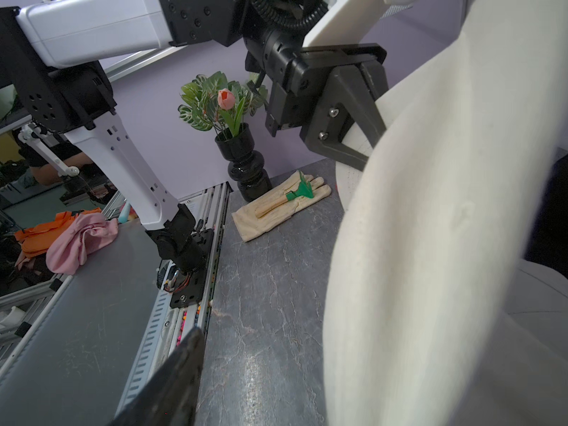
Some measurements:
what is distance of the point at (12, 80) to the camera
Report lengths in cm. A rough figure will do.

25 cm

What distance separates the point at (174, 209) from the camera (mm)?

466 mm

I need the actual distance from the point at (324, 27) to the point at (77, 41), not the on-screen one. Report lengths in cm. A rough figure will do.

26 cm

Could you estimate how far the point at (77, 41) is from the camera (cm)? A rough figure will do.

23 cm

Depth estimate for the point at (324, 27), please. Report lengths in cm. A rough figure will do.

15 cm

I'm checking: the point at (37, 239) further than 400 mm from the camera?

yes

